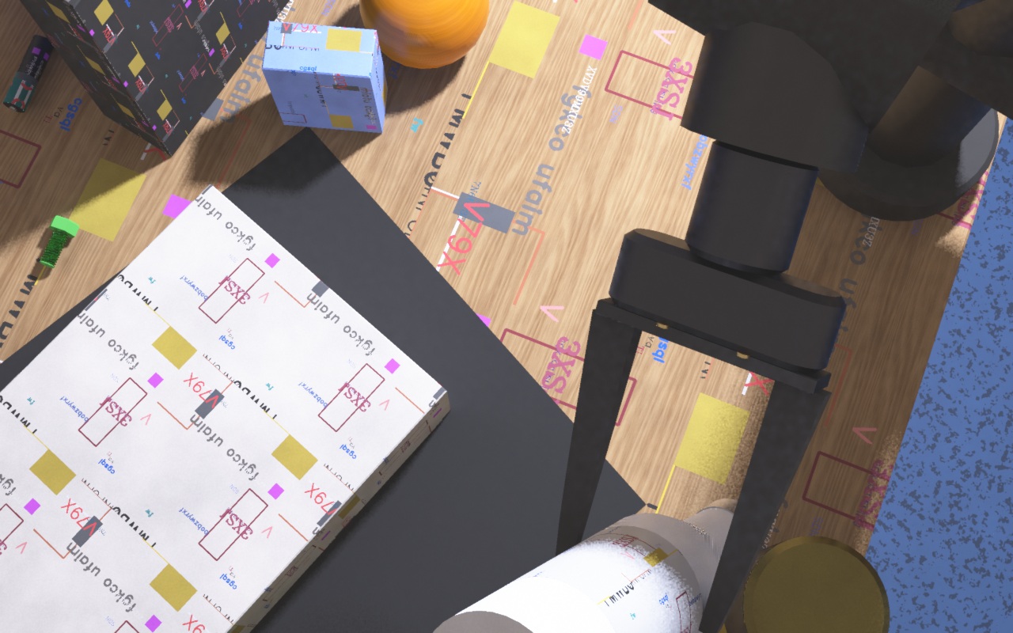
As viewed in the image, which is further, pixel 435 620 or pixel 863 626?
pixel 435 620

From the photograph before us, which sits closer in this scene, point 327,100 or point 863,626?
point 863,626

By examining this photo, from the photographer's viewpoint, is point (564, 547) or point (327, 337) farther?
point (327, 337)

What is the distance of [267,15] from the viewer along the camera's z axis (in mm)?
813

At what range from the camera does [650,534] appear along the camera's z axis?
1.654 feet

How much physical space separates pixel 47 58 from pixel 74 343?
217 mm

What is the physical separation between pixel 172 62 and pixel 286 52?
0.067m

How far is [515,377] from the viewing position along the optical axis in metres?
0.767

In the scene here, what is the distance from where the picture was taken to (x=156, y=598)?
0.672 meters

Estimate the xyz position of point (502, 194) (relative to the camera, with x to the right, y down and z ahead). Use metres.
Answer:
(-0.003, -0.078, 0.798)

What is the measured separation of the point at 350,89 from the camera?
747 mm

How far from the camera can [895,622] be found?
1.322 meters

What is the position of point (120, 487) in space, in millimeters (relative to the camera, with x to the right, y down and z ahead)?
(-212, 94, 687)

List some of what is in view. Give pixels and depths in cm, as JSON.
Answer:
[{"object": "box", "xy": [326, 76], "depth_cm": 73.2}, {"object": "battery", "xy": [28, 73], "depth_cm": 80.2}]

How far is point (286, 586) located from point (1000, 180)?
1.060 metres

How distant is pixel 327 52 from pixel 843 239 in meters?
0.341

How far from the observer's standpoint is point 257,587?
0.673m

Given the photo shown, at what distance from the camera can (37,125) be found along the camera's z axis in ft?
2.650
